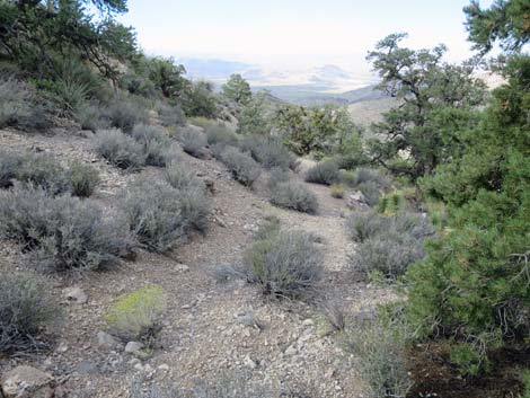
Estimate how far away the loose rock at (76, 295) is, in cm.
414.5
